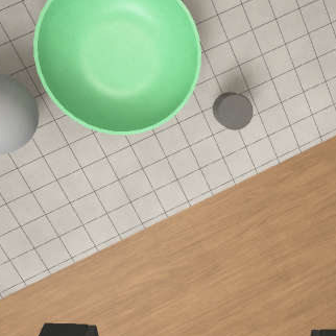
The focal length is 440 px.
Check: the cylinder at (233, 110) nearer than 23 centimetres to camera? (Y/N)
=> N
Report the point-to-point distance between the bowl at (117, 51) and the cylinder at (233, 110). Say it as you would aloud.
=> twelve centimetres
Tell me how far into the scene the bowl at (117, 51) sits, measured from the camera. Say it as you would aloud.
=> forty centimetres
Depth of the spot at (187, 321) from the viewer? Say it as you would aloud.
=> one hundred twenty-seven centimetres
